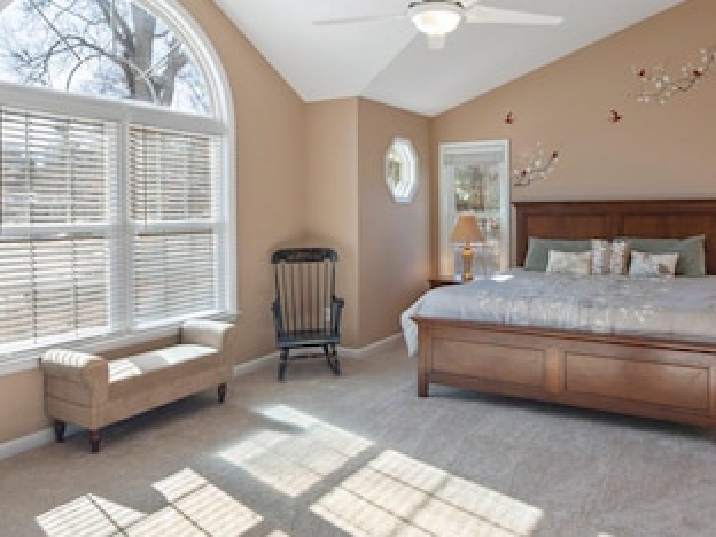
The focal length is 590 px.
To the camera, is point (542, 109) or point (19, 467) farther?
point (542, 109)

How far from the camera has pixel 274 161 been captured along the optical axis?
17.5 ft

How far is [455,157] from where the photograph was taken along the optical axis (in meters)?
6.58

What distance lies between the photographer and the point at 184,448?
3671mm

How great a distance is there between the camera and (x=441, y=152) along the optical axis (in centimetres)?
661

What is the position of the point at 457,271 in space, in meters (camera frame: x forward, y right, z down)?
(6.68, 1.17, 0.02)

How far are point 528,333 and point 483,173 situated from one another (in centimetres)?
297

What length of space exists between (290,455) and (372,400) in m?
1.01

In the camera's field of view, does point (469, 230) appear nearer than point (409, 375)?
No

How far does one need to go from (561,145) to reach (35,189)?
461 cm

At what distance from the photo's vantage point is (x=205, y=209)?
4.80 meters

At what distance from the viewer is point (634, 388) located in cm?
355

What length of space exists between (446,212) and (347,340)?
198 cm

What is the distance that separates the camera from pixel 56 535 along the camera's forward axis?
110 inches

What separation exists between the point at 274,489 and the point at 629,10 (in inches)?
193

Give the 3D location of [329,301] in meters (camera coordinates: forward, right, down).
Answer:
(5.65, -0.23, 0.28)

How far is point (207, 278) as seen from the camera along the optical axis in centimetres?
489

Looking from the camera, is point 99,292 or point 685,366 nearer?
point 685,366

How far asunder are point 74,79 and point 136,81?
1.46ft

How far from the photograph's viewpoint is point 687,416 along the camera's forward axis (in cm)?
339

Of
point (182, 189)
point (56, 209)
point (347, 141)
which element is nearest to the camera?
point (56, 209)

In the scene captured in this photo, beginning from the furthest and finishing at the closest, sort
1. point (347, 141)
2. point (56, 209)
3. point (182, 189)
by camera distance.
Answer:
point (347, 141), point (182, 189), point (56, 209)

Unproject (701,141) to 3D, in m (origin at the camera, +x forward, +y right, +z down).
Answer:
(5.14, 3.24, -1.20)
